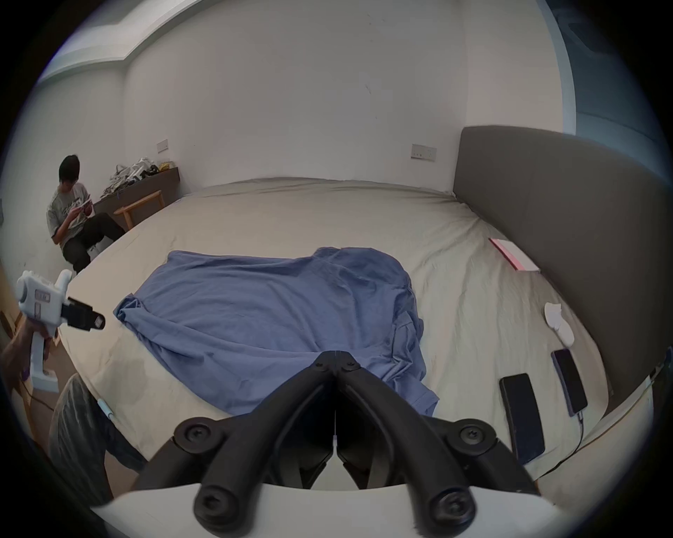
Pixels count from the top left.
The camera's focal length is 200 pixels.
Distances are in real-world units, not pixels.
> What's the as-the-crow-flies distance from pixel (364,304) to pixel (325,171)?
115.9 centimetres
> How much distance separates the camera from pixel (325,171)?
124.9 centimetres
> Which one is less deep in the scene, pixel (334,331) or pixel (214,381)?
pixel (214,381)
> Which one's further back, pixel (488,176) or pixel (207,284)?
pixel (488,176)
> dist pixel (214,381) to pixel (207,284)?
24.4 centimetres
